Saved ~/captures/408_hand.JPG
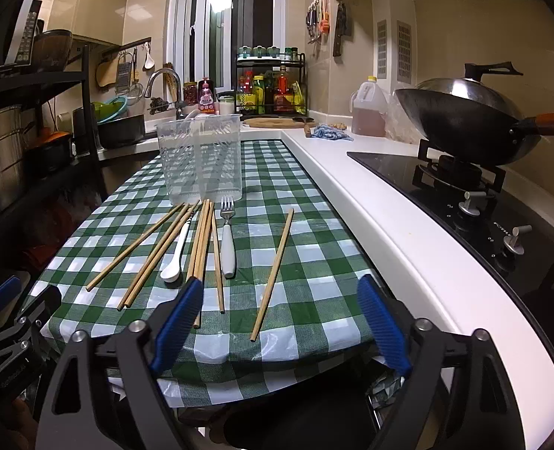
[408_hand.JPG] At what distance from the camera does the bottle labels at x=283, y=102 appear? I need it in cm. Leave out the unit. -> 114.8
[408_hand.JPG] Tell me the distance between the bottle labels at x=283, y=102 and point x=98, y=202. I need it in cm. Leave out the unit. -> 108.9
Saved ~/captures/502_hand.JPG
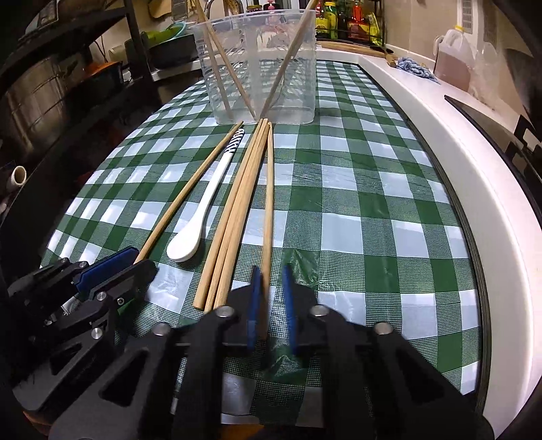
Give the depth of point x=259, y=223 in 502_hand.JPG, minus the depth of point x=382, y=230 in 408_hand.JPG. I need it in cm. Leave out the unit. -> -6.9
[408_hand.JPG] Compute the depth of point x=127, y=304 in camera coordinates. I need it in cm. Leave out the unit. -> 19.6
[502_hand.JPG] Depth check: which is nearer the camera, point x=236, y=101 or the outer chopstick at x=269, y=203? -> outer chopstick at x=269, y=203
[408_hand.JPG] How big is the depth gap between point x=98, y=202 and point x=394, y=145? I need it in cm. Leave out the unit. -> 13.9
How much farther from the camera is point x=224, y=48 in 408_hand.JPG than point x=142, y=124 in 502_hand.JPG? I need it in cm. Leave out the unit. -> 80.1
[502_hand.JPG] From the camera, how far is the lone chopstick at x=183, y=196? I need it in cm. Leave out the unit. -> 18.0
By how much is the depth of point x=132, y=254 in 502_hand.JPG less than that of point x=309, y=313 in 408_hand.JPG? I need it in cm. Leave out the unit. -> 6.8
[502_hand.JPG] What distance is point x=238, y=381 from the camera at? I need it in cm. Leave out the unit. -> 9.1
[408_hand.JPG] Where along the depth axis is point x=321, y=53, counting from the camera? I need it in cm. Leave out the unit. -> 86.9
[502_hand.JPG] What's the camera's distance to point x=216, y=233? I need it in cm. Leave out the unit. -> 14.9
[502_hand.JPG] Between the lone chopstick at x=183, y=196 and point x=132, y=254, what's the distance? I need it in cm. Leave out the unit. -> 7.1
